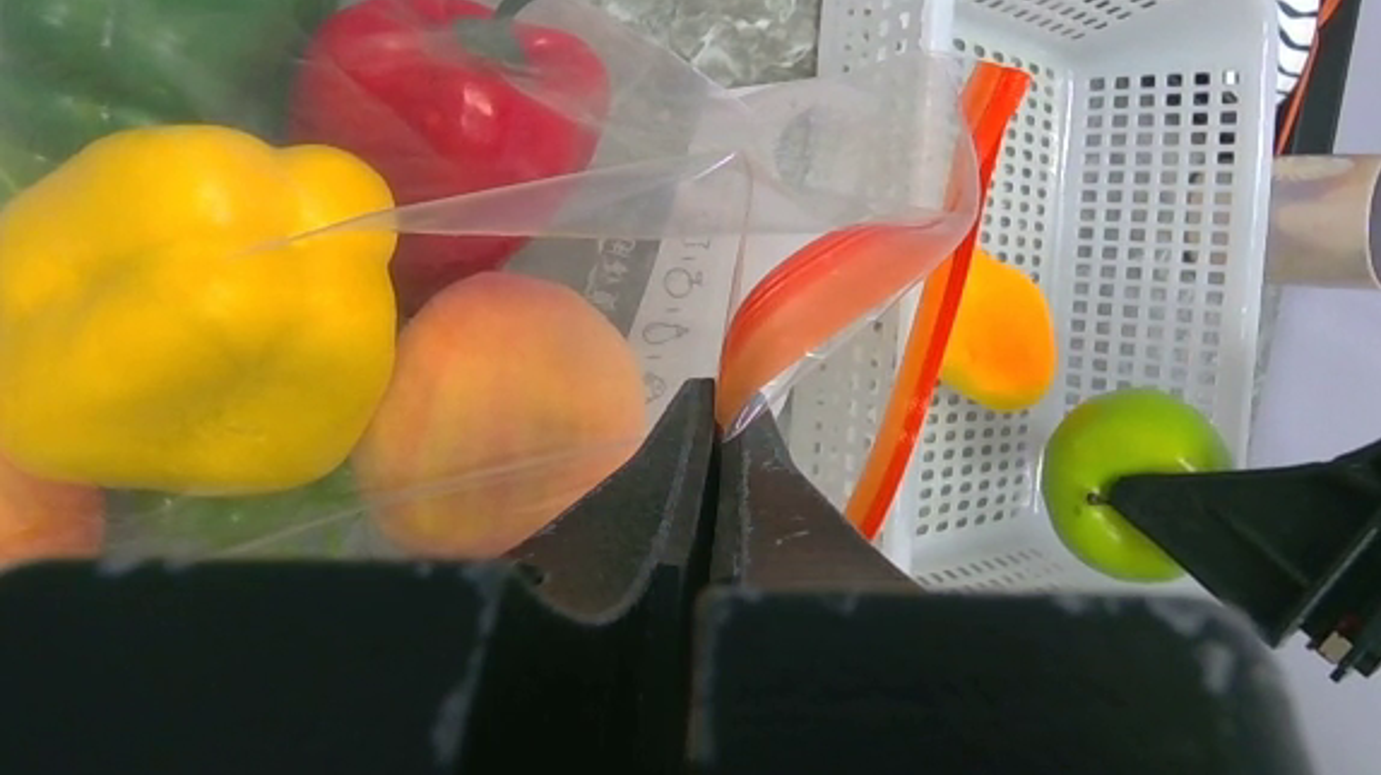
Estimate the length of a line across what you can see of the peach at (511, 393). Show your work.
True size ≈ 7.2 cm
Opposite edges: (368, 504), (607, 320)
Apparent size = sqrt((607 - 368)^2 + (504 - 320)^2) = 302 px
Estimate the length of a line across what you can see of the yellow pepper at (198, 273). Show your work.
True size ≈ 7.6 cm
Opposite edges: (198, 126), (198, 492)
Apparent size = 492 - 126 = 366 px
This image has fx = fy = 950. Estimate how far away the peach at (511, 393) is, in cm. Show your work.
Depth = focal length * true size / apparent size = 950 * 7.2 / 302 = 22.6 cm
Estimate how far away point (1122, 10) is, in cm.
47.4
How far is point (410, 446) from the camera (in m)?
0.221
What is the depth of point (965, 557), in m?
0.494
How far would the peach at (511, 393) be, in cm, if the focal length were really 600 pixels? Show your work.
Depth = focal length * true size / apparent size = 600 * 7.2 / 302 = 14.3 cm
